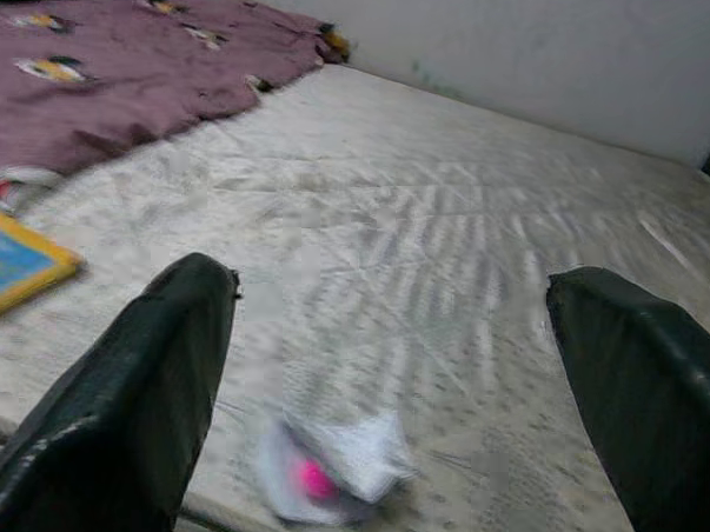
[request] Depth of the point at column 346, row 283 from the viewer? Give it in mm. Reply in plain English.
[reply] About 474 mm from the camera.
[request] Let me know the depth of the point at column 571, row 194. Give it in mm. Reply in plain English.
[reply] It's roughly 883 mm from the lens.
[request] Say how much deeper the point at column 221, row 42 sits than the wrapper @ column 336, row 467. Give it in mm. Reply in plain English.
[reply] Just about 829 mm.
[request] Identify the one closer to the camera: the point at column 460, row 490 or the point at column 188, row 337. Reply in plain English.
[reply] The point at column 188, row 337 is closest.
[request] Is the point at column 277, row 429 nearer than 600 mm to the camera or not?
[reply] yes
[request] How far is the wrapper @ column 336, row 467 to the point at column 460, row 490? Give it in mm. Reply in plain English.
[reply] Straight line: 83 mm.
